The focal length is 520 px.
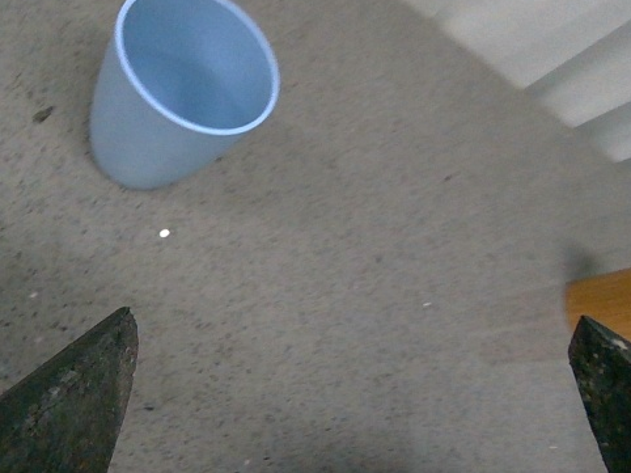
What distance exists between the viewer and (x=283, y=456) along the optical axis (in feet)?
1.023

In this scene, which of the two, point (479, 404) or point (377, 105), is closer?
point (479, 404)

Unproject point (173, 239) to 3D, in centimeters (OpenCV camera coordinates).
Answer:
(-8.5, 0.2, 31.2)

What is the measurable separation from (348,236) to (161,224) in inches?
5.75

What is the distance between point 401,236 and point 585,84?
14.71 inches

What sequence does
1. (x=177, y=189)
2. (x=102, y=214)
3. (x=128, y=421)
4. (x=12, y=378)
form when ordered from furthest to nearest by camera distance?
1. (x=177, y=189)
2. (x=102, y=214)
3. (x=128, y=421)
4. (x=12, y=378)

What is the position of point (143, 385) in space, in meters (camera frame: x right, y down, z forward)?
(-0.092, 0.080, 0.277)

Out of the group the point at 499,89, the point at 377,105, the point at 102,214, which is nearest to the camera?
the point at 102,214

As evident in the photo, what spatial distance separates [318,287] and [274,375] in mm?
71

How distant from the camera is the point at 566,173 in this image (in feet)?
2.119

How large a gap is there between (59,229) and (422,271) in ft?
0.907

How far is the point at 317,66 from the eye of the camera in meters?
0.437

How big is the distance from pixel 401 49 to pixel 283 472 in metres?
0.401

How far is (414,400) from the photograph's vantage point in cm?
38.6

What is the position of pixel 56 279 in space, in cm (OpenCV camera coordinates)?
(-13.4, 2.2, 26.7)

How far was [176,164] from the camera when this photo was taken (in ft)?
0.843

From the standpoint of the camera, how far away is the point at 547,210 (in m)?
0.589

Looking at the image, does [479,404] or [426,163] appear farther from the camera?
[426,163]

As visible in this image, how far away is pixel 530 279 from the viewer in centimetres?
52.4

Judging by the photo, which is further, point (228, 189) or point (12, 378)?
point (228, 189)

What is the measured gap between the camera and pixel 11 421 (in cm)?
6.8

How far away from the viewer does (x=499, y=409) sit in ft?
1.434

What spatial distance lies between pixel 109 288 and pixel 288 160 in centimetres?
16.3
